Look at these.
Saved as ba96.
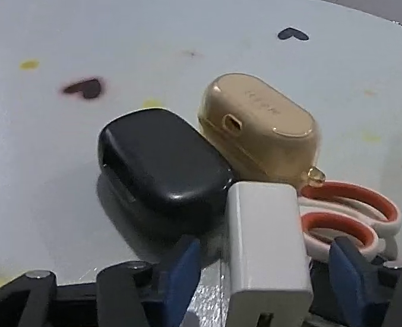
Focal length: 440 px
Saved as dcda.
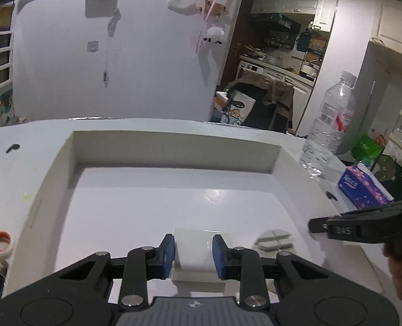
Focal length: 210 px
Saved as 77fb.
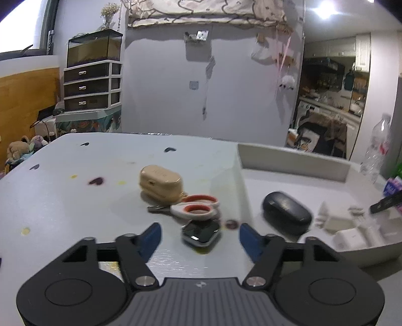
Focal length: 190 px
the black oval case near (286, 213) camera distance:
22.2cm.
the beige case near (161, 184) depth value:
25.2cm.
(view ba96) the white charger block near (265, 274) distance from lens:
14.3cm.
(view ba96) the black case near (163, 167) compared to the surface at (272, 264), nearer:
The surface at (272, 264).
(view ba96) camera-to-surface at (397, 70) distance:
35.2cm.
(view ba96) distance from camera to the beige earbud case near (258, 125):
21.3cm.
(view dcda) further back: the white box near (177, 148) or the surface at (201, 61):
The surface at (201, 61).
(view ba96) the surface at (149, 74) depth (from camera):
31.5cm.
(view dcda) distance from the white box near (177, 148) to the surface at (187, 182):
4.9cm.
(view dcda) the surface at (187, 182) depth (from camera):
27.3cm.
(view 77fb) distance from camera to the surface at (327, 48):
169.9cm.
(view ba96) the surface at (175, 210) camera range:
18.7cm.
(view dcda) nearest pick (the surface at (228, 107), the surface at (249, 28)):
The surface at (228, 107).
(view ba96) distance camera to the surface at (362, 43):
38.7cm.
